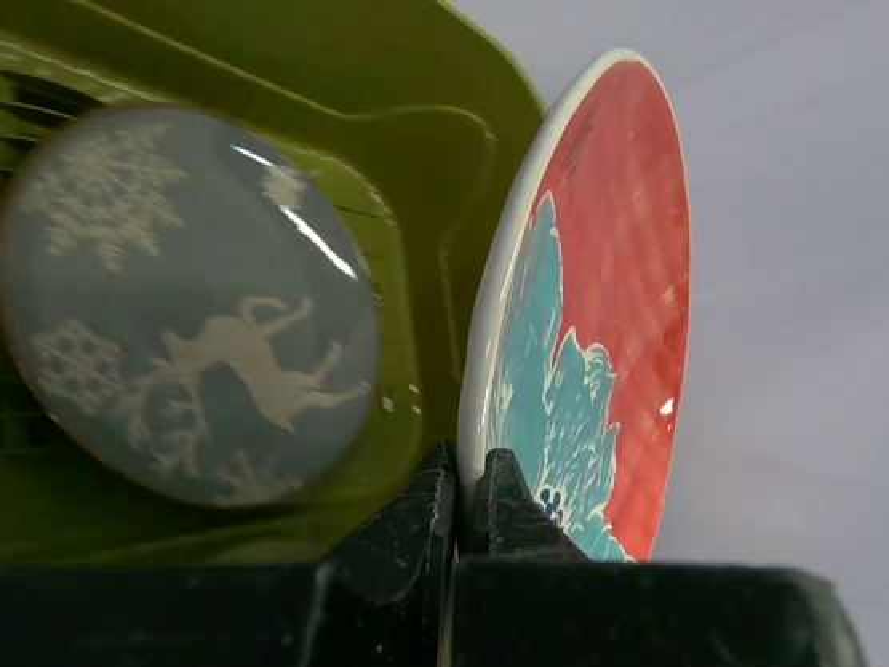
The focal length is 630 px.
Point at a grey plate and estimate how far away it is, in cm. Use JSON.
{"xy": [189, 320], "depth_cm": 31.9}
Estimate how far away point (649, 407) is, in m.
0.293
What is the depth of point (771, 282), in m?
0.696
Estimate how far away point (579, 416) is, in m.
0.231
